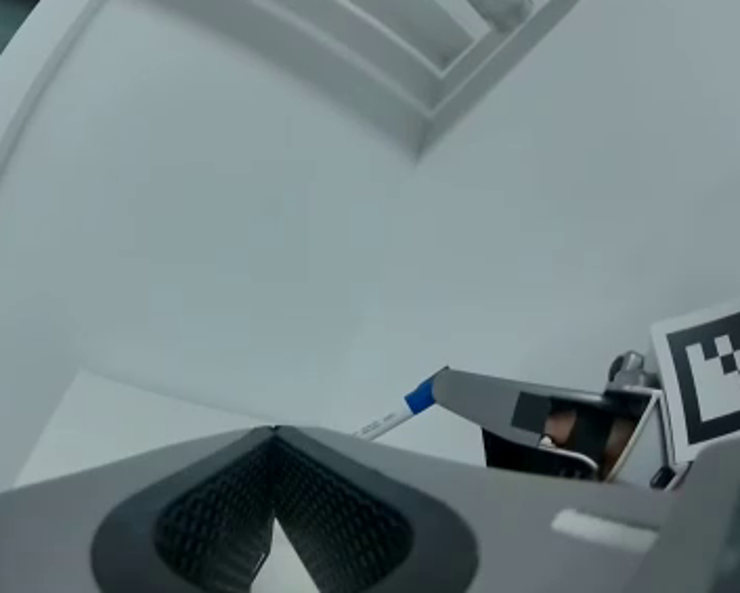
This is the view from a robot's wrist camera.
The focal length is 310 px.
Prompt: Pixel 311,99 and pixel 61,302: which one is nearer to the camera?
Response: pixel 61,302

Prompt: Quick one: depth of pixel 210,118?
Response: 562 mm

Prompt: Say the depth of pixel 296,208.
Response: 713 mm

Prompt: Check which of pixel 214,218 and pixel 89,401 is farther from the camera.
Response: pixel 214,218

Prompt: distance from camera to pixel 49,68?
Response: 323 mm

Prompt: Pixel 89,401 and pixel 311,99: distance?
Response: 828 mm

